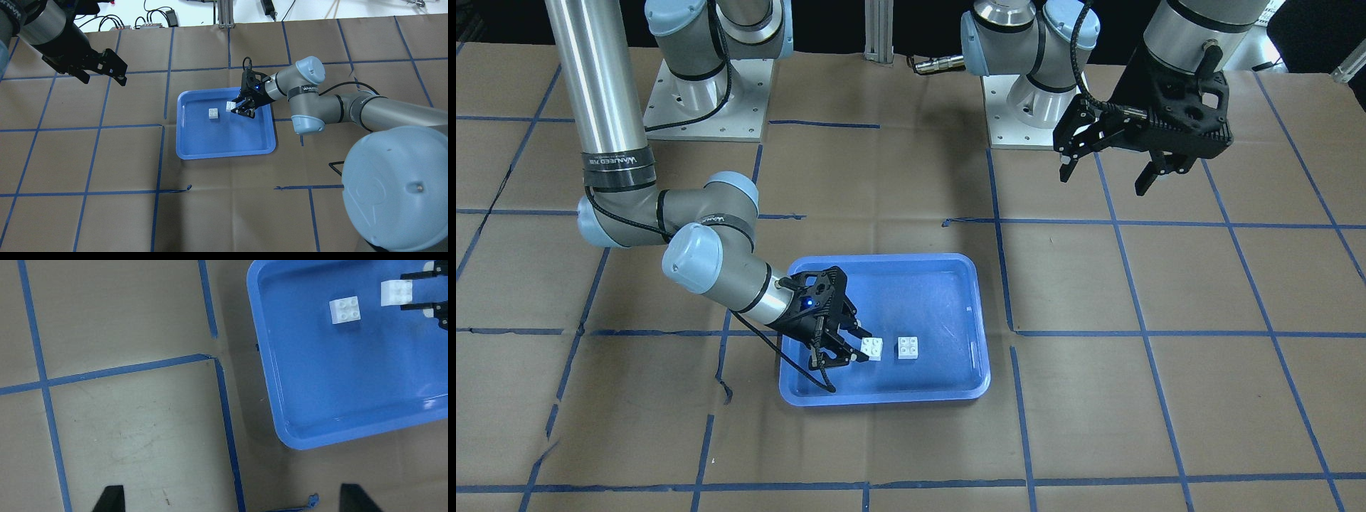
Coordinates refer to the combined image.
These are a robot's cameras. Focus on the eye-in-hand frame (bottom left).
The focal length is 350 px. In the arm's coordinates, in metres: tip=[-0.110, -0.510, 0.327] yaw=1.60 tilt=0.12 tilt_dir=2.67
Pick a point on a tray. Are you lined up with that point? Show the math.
Tray: pixel (341, 399)
Going straight down, the gripper lands at: (204, 400)
Gap right in the picture ≈ 0.196 m
Gap up in the picture ≈ -0.003 m
Picture right, in the arm's axes = (cos(yaw), sin(yaw)) = (cos(1.60), sin(1.60)) = (-0.029, 1.000)
Picture up, in the arm's axes = (-sin(yaw), cos(yaw)) = (-1.000, -0.029)
Move = gap right · picture right + gap up · picture up = 0.196 · (-0.029, 1.000) + (-0.003) · (-1.000, -0.029) = (-0.003, 0.196) m
Target = tip + move = (-0.110, -0.510) + (-0.003, 0.196) = (-0.113, -0.314) m
Length of the move = √((-0.003)² + 0.196²) = 0.196 m
Lined up (within 0.02 m)? 0.196 ≥ 0.02, so no
